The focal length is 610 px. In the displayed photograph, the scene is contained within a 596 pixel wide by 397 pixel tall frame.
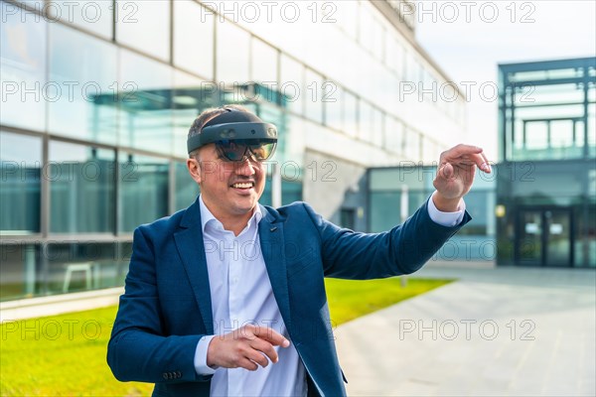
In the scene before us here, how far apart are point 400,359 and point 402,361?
0.37ft

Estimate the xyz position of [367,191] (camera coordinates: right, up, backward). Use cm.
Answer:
(310, 33, -2752)

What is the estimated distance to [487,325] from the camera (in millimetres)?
10453

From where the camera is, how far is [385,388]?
6.45 meters

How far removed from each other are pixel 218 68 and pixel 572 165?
48.9ft

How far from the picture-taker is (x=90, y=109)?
38.3ft

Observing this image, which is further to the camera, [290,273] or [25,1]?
[25,1]

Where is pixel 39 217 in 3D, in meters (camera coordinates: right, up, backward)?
(-4.57, -0.34, -10.84)

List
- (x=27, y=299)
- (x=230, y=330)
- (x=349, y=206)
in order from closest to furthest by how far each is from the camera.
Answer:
(x=230, y=330)
(x=27, y=299)
(x=349, y=206)

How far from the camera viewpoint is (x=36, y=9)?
1055cm

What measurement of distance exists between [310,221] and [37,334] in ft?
25.4

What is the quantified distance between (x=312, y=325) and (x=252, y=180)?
541mm

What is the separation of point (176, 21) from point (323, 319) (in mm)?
12995

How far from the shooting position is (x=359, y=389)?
643 cm

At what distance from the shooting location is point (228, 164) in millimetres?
2107

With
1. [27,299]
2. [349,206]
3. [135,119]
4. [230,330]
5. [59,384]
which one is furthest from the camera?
[349,206]

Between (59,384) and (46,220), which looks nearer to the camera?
(59,384)

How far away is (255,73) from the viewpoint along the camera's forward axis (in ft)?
58.1

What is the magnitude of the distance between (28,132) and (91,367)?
17.1 ft

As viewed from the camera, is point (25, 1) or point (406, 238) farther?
point (25, 1)

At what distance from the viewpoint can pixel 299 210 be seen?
2.33 m

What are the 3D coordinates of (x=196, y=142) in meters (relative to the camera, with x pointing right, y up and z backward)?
(-0.36, 0.20, -2.16)

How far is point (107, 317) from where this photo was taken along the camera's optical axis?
1055cm
